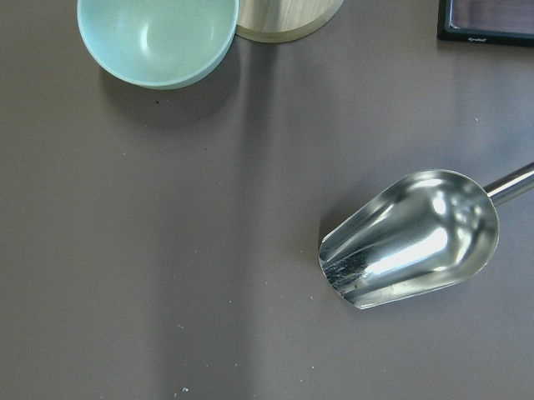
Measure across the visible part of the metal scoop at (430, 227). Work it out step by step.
Actual size ≈ 9.9 cm
Edge pixels: (415, 172), (447, 286)
Size in the image = √((447 - 415)² + (286 - 172)²) = 118 px
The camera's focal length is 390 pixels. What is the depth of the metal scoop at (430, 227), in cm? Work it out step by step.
Depth = focal length · actual size / size in the image = 390 · 9.9 / 118 = 32.7 cm
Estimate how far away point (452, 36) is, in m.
0.357
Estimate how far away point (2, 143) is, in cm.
37.3
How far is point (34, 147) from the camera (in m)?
0.372
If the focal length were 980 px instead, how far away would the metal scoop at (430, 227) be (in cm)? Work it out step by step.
Depth = focal length · actual size / size in the image = 980 · 9.9 / 118 = 82.2 cm
